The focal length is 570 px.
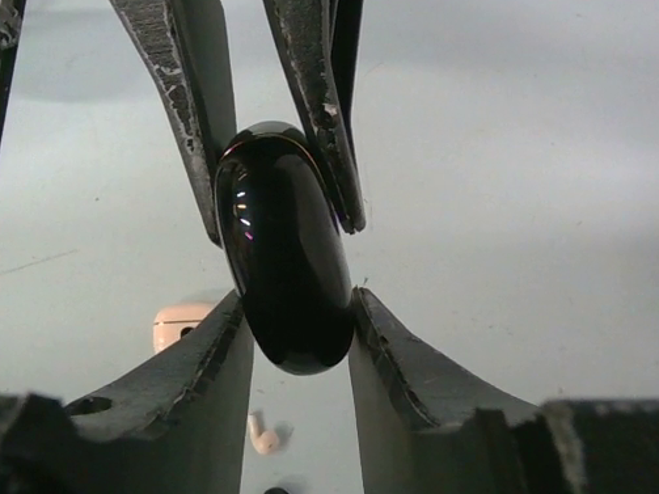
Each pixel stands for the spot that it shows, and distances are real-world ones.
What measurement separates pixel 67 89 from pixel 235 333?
1.465 feet

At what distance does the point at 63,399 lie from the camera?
404mm

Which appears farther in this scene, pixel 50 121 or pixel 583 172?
pixel 583 172

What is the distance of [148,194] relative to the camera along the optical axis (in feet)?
1.493

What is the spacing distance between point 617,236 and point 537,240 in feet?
0.240

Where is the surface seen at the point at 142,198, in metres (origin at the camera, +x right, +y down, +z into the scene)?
(-0.154, -0.040, 0.454)

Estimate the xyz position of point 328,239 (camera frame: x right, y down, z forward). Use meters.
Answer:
(0.000, -0.002, 0.114)

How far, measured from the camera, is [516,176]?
50.3cm

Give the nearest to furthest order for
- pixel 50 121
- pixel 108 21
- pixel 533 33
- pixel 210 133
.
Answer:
pixel 210 133, pixel 50 121, pixel 108 21, pixel 533 33

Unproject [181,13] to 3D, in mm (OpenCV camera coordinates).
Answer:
(-28, -44, 105)

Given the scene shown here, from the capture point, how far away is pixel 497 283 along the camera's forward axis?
0.471 metres

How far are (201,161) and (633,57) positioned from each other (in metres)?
0.572

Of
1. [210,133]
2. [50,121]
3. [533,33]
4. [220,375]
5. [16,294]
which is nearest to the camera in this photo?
[220,375]

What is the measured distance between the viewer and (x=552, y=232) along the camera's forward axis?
19.33 inches

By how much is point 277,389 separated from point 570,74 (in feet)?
1.313

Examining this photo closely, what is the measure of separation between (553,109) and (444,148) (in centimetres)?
11.7

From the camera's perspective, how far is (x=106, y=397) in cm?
7.6

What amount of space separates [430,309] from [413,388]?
1.253ft

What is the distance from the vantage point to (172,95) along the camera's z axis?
4.36 inches

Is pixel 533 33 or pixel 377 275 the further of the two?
pixel 533 33

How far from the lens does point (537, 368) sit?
455 mm

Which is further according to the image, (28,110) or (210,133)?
(28,110)

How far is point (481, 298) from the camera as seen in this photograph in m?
0.466
